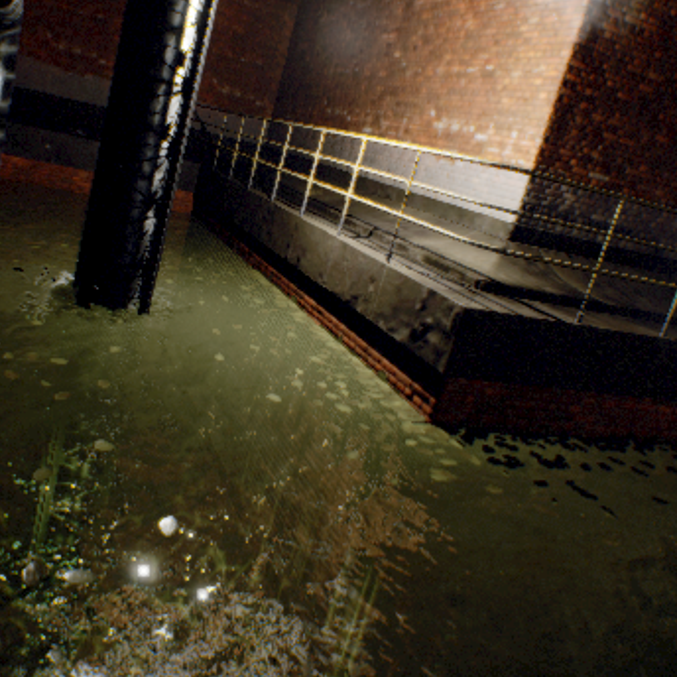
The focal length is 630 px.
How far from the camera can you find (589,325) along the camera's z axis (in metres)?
6.81

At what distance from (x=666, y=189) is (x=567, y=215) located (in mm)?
1783

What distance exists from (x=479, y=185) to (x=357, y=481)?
4720mm

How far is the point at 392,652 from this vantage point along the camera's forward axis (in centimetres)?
741

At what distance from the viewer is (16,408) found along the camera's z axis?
11.3m

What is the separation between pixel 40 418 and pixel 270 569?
5675mm

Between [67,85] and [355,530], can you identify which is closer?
[355,530]

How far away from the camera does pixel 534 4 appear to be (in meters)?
8.74

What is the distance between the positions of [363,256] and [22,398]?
7.97 meters

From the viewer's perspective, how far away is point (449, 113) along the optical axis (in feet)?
33.3

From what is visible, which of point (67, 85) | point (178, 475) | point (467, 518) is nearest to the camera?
point (467, 518)

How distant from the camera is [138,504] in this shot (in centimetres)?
994

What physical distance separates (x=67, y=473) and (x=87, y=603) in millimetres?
1893

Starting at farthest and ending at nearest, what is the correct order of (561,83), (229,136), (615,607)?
1. (229,136)
2. (615,607)
3. (561,83)

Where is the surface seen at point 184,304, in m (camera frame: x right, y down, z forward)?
(-3.61, -0.82, 14.19)

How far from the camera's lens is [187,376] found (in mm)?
13230

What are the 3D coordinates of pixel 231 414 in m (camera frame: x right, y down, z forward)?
(-1.90, 1.26, 10.90)

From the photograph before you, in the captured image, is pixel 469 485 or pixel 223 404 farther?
pixel 223 404

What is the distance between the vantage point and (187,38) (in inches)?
237

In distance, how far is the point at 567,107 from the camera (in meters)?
8.50

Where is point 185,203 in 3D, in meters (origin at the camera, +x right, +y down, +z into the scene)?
(-3.66, -3.23, 14.39)

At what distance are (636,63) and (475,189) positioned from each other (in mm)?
2595

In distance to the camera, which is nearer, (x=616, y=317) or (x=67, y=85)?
(x=616, y=317)
